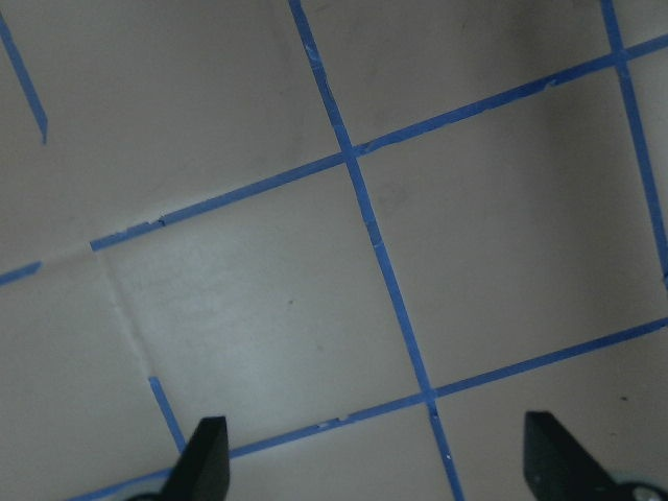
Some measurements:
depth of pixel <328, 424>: 47.5cm
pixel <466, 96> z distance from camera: 40.8cm
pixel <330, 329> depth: 45.4cm
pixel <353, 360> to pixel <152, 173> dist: 25.0cm
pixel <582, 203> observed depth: 42.5cm
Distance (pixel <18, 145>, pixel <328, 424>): 38.1cm
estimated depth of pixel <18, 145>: 42.5cm
